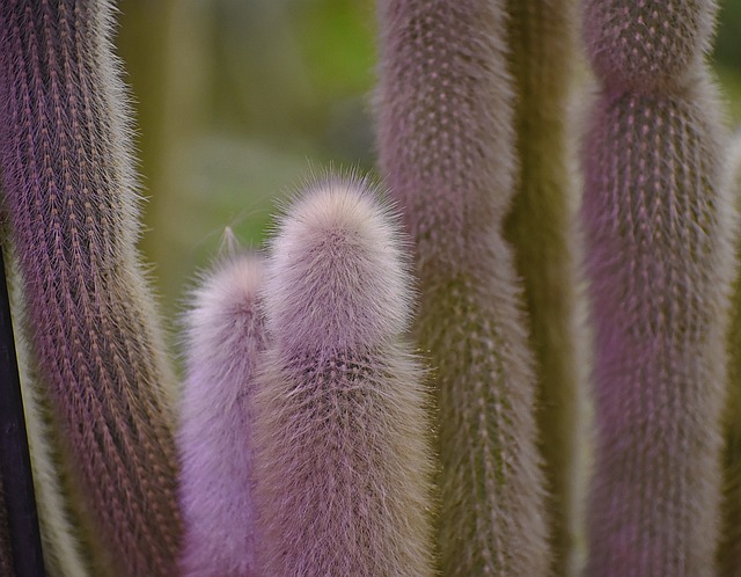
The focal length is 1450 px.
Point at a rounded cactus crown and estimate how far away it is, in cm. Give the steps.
Location: (337, 269)
Opposite edges: (331, 348), (344, 177)
Span in pixels = sqrt((344 - 331)**2 + (348 - 177)**2) = 171 px
Physical span ~ 6.8 cm
Distance = focal length * physical span / span in pixels = 1450 * 6.8 / 171 = 57.7 cm
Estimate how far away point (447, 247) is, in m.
0.671
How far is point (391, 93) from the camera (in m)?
0.672
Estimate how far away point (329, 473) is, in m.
0.587
